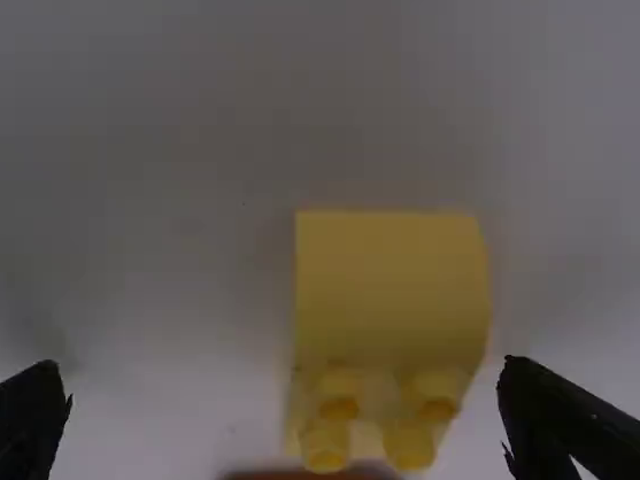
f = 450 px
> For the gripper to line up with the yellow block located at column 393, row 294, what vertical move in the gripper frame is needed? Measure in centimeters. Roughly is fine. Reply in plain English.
In the wrist camera image, the vertical offset of the yellow block located at column 393, row 294 from the gripper's pointing line is 3 cm up.
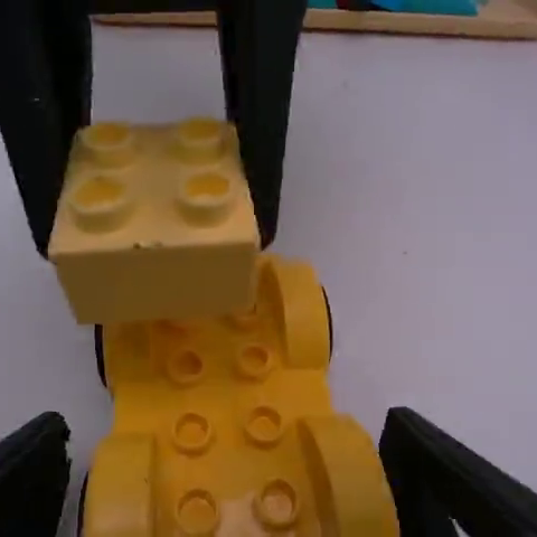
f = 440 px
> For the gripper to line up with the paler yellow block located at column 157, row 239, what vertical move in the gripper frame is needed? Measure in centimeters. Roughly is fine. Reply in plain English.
In the wrist camera image, the vertical offset of the paler yellow block located at column 157, row 239 from the gripper's pointing line is 5 cm up.
